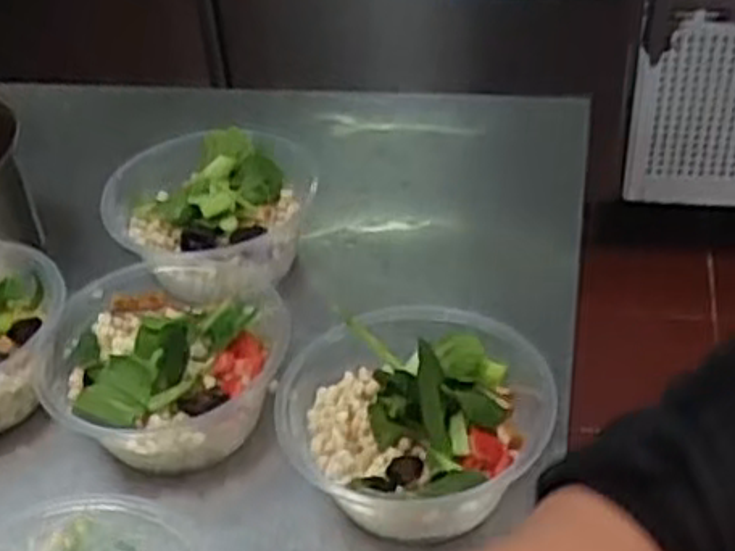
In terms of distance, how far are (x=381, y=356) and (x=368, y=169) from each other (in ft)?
1.739

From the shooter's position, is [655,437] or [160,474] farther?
[160,474]

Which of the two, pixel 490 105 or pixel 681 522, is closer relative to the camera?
pixel 681 522

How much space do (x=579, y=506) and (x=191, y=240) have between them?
0.535 m

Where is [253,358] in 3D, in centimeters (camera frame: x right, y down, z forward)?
(-7.7, 5.6, 70.5)

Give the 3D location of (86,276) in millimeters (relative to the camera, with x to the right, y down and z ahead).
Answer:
(-249, 2, 934)

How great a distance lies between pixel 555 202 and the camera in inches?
48.96

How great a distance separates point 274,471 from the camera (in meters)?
0.691

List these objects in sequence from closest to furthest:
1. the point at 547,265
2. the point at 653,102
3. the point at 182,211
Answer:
the point at 182,211
the point at 547,265
the point at 653,102

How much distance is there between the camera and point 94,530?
0.587m

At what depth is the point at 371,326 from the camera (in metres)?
0.697

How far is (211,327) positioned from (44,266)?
0.162 m

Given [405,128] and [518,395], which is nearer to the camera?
[518,395]

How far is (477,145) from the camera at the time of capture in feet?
3.727

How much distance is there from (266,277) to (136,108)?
372mm

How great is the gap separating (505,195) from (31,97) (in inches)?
20.89

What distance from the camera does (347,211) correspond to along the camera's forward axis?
1251 millimetres

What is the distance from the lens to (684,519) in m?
0.316

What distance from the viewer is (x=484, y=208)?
124.4 centimetres

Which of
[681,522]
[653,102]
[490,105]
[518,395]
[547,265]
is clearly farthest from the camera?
[653,102]

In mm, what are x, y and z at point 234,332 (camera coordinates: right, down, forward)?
(-92, 40, 724)

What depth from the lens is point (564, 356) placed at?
1.458 meters

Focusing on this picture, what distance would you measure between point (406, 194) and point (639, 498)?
2.956 feet
